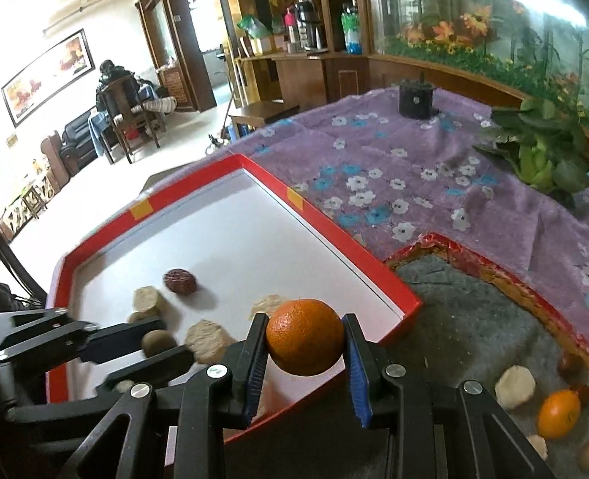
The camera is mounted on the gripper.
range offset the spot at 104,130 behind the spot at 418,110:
214.6 centimeters
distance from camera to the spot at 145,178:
209.9 centimeters
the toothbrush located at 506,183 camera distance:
toothbrush not found
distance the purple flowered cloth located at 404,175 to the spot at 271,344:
24.0 centimeters
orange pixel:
305,337
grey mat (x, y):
467,327
